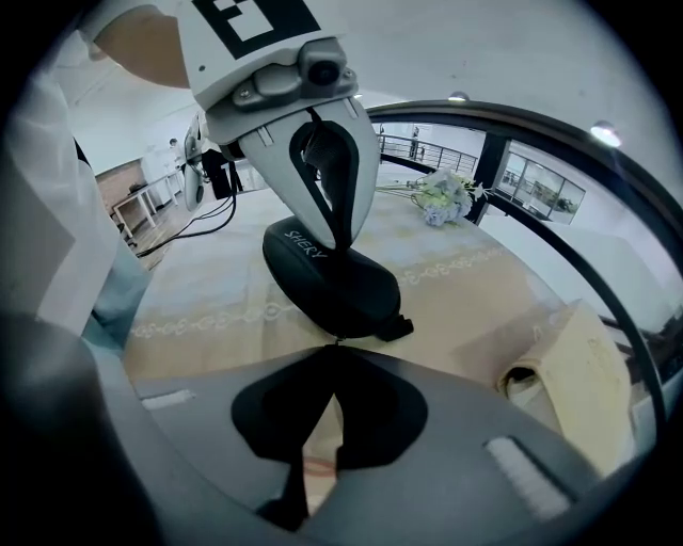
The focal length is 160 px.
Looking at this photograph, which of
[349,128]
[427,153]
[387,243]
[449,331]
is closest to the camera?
[349,128]

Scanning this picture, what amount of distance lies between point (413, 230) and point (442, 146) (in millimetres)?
5994

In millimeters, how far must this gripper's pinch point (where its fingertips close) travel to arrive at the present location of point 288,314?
50

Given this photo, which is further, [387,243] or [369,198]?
[387,243]

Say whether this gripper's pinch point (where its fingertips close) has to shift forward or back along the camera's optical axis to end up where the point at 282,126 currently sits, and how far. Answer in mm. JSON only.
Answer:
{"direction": "back", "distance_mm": 30}

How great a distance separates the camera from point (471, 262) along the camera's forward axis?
18.9 centimetres

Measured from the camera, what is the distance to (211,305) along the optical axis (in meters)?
0.138

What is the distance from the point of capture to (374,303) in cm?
10.9

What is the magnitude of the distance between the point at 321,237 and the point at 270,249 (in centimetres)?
5.9

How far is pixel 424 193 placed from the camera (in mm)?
264

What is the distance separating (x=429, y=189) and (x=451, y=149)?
600.0 cm

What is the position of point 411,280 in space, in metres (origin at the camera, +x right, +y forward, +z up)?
(0.079, 0.166, -0.014)

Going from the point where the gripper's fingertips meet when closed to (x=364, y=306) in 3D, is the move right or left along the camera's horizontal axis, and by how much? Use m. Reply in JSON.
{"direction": "right", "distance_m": 0.023}

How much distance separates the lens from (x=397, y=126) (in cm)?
380.9

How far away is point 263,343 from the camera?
11.5 cm

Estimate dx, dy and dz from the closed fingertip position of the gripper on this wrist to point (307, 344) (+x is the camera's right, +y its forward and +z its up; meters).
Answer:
(-0.017, 0.010, -0.006)

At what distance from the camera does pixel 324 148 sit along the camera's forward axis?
0.369 ft

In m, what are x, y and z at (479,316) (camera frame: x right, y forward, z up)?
(0.144, 0.130, -0.049)

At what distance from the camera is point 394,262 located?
188mm

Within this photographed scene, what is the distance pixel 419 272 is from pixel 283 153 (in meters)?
0.175

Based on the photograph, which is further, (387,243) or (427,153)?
(427,153)

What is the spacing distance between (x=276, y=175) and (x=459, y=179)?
29.4 centimetres

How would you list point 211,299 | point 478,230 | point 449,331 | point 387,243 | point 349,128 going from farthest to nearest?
point 478,230, point 387,243, point 211,299, point 449,331, point 349,128

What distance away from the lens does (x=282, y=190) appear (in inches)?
3.59

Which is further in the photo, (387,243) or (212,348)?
(387,243)

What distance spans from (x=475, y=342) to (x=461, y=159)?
6335mm

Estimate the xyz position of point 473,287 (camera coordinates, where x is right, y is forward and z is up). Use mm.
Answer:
(159, 158, -23)
